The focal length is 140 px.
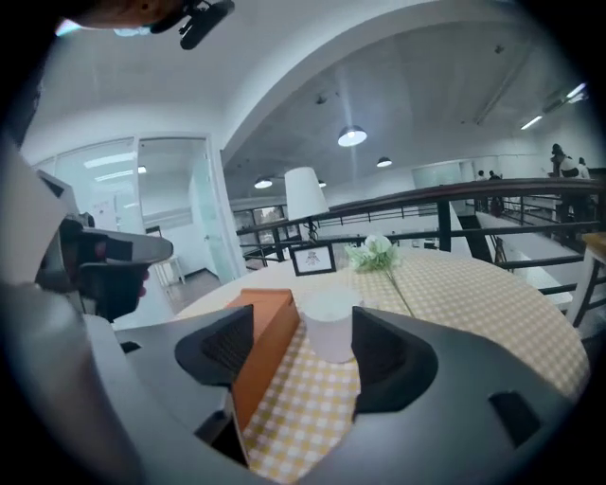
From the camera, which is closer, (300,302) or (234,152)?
(300,302)

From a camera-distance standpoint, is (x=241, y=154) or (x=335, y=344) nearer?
(x=335, y=344)

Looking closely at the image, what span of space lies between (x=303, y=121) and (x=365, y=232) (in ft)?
15.241

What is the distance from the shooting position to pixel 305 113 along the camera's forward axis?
2.490 metres

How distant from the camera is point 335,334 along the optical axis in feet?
0.505

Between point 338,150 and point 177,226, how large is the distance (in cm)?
569.0

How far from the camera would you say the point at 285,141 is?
345.1 cm

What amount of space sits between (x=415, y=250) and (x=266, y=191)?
525.9cm

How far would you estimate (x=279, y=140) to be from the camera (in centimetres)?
334.9

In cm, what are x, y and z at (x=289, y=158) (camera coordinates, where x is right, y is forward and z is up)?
(-47.5, 443.3, 272.4)

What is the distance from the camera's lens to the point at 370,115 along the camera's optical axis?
8.693 feet

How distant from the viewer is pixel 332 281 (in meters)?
0.430

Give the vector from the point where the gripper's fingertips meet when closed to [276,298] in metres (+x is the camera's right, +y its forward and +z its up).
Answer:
(-0.045, 0.163, -0.065)

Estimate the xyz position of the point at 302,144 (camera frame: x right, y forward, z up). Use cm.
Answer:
(-2.5, 379.2, 282.3)

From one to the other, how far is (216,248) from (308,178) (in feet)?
6.578

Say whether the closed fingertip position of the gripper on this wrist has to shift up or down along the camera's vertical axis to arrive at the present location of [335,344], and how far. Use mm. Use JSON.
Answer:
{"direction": "down", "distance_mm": 83}

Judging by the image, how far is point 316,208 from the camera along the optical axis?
0.480 meters

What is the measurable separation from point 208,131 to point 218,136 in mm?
154

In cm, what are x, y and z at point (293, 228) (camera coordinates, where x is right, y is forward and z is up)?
(-48.4, 666.9, 50.0)

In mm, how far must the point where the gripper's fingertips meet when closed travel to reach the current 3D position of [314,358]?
164

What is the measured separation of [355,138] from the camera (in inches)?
80.79

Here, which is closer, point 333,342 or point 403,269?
point 333,342

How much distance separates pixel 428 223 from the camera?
4137 millimetres

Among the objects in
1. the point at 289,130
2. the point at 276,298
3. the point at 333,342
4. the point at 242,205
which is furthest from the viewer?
the point at 242,205

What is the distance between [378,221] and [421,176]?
234.4 cm

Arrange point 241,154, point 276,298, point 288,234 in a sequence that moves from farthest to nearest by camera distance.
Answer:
1. point 288,234
2. point 241,154
3. point 276,298

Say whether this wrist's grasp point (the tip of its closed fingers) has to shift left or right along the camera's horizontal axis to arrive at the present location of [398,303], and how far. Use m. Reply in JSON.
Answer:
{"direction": "right", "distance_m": 0.212}
